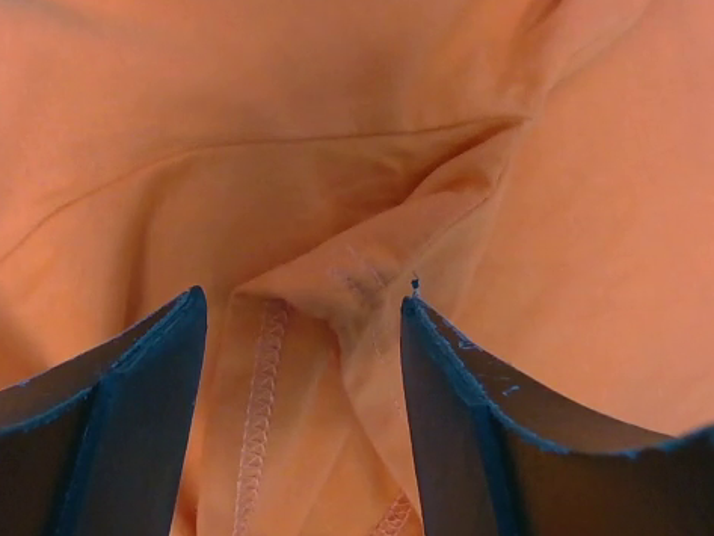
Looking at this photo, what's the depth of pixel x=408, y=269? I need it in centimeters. 15.6 centimeters
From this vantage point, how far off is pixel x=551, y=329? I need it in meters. 0.203 meters
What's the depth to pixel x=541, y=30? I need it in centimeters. 16.8 centimeters
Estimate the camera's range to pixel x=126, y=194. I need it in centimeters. 15.0 centimeters
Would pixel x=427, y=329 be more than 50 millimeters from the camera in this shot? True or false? true
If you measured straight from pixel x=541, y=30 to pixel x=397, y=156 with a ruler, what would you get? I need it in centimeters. 5.5 centimeters
